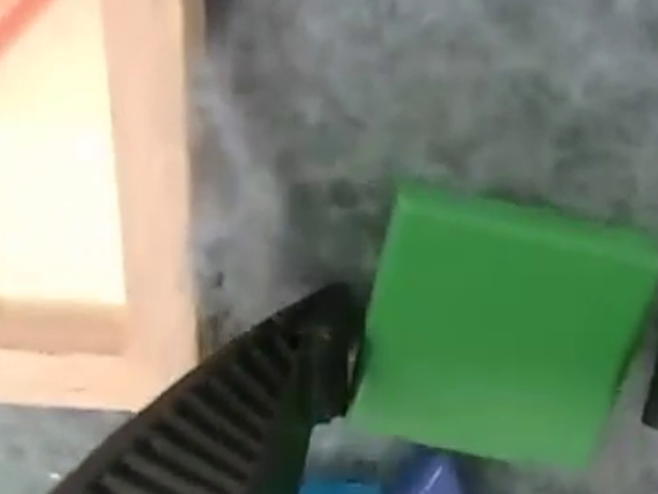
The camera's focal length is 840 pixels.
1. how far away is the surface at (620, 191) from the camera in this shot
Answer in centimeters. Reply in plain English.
The z-distance from the camera to the surface at (620, 191) is 10.6 centimeters.
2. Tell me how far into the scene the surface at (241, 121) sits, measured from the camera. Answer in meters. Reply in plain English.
The camera is separated from the surface at (241, 121) by 0.107 meters.
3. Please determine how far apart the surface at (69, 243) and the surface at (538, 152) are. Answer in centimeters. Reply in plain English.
A string stretched from the surface at (69, 243) to the surface at (538, 152) would measure 6.3 centimeters.
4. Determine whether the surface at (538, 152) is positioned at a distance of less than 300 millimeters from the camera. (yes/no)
yes
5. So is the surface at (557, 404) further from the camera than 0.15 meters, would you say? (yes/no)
no
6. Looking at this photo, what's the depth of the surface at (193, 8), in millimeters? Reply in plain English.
The surface at (193, 8) lies at roughly 97 millimeters from the camera.
